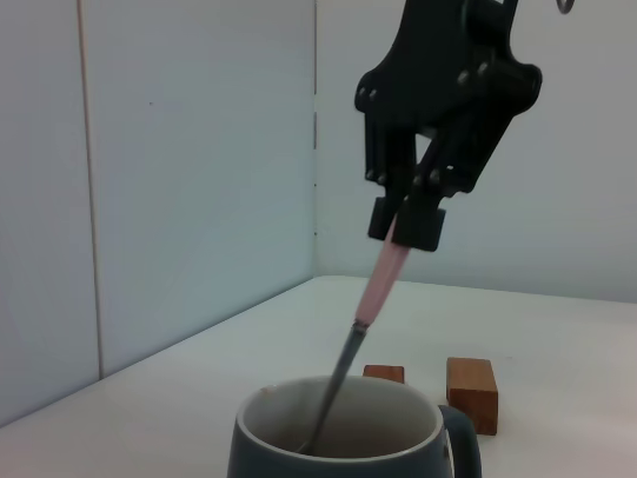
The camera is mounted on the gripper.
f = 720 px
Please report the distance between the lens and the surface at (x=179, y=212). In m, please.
0.662 m
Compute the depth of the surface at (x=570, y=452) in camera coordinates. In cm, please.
44.9 cm
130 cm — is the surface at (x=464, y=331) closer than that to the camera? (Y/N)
Y
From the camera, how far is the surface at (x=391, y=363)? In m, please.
0.608 m
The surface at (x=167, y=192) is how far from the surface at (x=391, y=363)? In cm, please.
24.9 cm
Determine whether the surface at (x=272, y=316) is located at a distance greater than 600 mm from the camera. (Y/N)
Y
